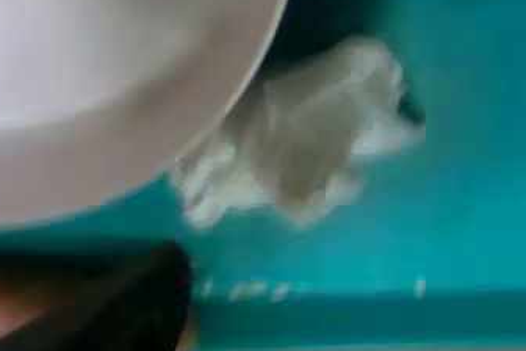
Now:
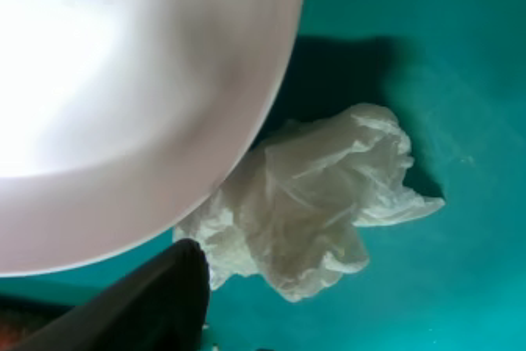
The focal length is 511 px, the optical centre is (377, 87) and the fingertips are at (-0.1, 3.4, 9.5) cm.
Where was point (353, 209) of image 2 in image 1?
[350, 135]
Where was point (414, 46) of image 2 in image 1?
out of view
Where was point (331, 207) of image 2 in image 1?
[330, 135]
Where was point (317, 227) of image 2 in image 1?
[320, 154]
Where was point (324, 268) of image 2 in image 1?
[329, 190]
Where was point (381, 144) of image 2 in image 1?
[376, 74]
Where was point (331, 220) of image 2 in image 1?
[331, 146]
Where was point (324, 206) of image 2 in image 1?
[325, 134]
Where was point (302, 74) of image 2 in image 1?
[294, 11]
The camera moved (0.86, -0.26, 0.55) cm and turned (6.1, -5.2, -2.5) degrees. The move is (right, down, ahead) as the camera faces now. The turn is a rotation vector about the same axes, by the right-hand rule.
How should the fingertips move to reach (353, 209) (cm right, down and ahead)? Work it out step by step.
In image 1: (350, 135)
Lens distortion: small
Without the rotation = (350, 135) rotated by (-6.1, 5.2, 2.5) degrees = (393, 190)
Parallax in x = 393 - 353 = 40 px
Pixels from centre = 393 - 377 = 16 px
Depth = (focal length * move right - pixels from centre * move ahead) / parallax = (511 * 0.86 - 16 * 0.55) / 40 = (439.46 - 8.8) / 40 = 430.66 / 40 = 10.8 cm
Right of the camera = (x - centre x) * depth / focal length = (353 - 377) * 10.8 / 511 = -0.5 cm
Down from the camera = (y - centre y) * depth / focal length = (209 - 87) * 10.8 / 511 = 2.6 cm
From the fingertips = (right, down, depth) - fingertips = (-0.5, 2.6, 10.8) - (-0.1, 3.4, 9.5) = (-0.4, -0.8, 1.3) cm
Between the fingers? maybe
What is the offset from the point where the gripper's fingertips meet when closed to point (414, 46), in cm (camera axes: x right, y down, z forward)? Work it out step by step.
In image 1: out of view, so can't triangulate
Depth: about 11.3 cm
Right of the camera = (x - centre x) * depth / focal length = (414 - 377) * 11.3 / 511 = 0.8 cm
Down from the camera = (y - centre y) * depth / focal length = (46 - 87) * 11.3 / 511 = -0.9 cm
From the fingertips = (right, down, depth) - fingertips = (0.8, -0.9, 11.3) - (-0.1, 3.4, 9.5) = (0.9, -4.3, 1.8) cm
Between the fingers? no
